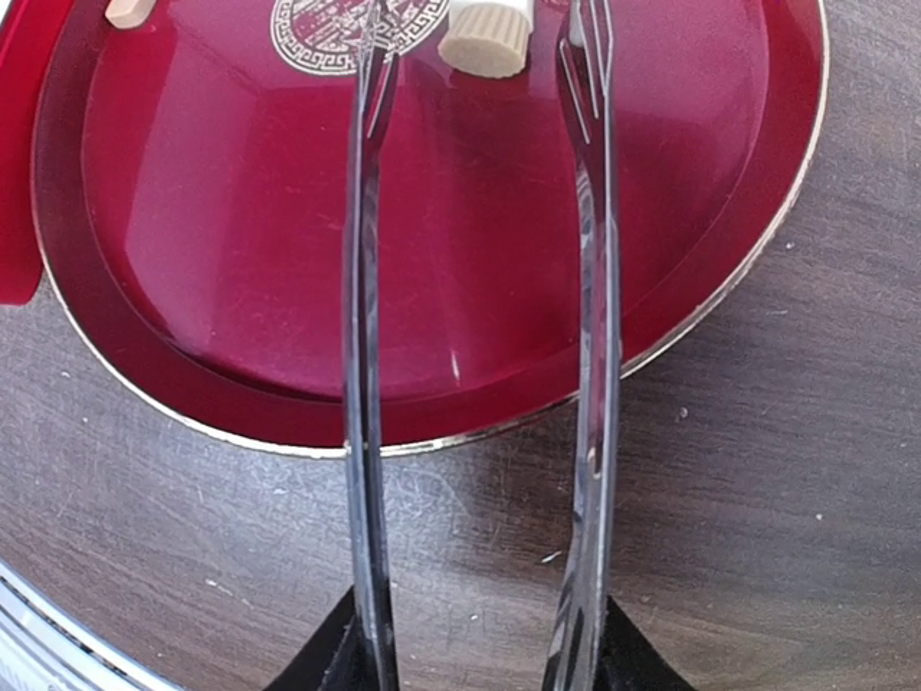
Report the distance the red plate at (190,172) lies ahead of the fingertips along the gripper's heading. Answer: Approx. 3.9 in
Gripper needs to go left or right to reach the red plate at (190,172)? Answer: Left
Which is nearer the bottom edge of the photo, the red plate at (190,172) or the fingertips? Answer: The fingertips
